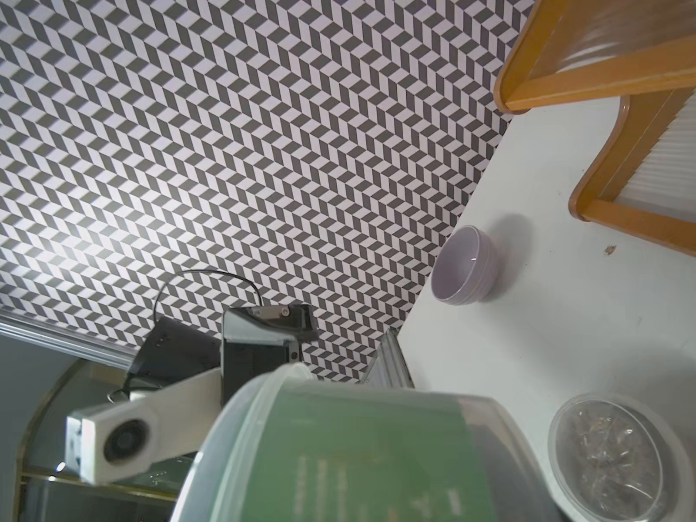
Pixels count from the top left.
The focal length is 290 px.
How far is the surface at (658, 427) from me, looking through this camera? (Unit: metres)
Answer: It's roughly 0.166 m from the lens.
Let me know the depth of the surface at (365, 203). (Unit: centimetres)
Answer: 62.2 cm.
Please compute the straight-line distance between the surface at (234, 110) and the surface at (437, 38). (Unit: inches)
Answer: Best guess: 15.0 in.
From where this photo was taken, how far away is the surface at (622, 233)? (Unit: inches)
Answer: It's about 10.8 in away.
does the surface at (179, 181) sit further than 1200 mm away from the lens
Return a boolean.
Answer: false
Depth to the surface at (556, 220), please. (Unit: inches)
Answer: It's 13.7 in away.
